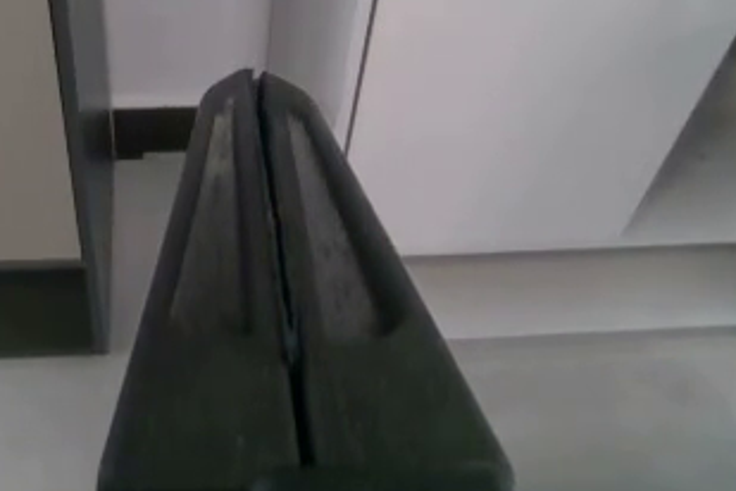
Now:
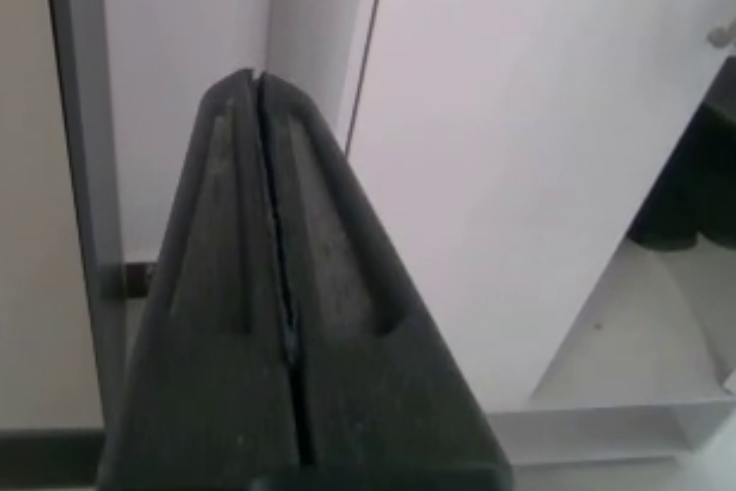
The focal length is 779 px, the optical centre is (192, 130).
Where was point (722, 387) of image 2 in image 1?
out of view
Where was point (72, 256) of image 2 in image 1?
out of view
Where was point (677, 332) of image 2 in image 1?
out of view
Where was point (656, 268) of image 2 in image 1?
out of view
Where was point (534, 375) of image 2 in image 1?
[639, 186]
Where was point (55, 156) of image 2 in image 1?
out of view
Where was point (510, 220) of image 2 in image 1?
out of view
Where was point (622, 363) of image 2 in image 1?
out of view
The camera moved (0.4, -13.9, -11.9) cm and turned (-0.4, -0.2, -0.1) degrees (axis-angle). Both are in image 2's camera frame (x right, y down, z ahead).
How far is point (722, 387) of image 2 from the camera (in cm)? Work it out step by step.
Same point in image 1: out of view, so can't triangulate
Depth by eye ≈ 56.1 cm
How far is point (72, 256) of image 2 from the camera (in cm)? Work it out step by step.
Same point in image 1: out of view, so can't triangulate
Depth by eye ≈ 41.8 cm
